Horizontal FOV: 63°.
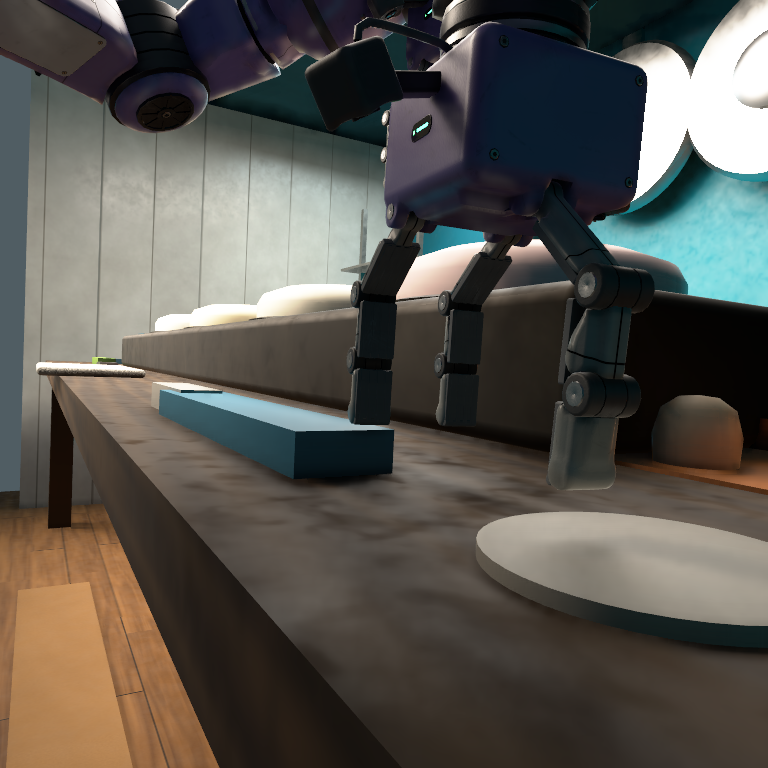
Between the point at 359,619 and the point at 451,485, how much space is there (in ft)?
0.590

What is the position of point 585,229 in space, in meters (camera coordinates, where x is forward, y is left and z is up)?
(0.223, -0.072, 0.056)

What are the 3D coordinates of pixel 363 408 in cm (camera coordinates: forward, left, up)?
(33.0, 1.1, -1.3)

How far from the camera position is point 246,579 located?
174 millimetres

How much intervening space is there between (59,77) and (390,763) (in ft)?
1.988

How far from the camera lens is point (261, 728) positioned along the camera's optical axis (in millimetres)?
153

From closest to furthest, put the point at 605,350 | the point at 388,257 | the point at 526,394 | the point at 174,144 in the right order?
1. the point at 605,350
2. the point at 388,257
3. the point at 526,394
4. the point at 174,144

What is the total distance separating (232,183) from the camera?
12.638 feet

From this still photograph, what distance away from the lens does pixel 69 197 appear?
3.418 metres

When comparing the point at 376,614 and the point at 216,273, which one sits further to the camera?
the point at 216,273

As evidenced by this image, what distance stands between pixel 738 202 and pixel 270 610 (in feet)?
9.010

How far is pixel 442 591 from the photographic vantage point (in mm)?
171

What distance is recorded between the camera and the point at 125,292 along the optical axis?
11.755 feet

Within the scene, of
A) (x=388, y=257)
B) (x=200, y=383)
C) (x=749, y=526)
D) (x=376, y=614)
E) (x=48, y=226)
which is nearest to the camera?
(x=376, y=614)

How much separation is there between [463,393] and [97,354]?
359.3 cm

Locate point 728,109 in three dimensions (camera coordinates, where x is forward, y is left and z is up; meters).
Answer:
(2.254, -1.251, 0.997)

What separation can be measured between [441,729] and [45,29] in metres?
0.566

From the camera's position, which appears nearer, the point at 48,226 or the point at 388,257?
the point at 388,257

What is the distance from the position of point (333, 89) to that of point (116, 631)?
6.939 feet

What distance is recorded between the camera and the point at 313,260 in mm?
4142

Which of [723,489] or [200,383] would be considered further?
[200,383]

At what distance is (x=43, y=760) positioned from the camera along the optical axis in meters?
1.306

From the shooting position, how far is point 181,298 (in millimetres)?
3738
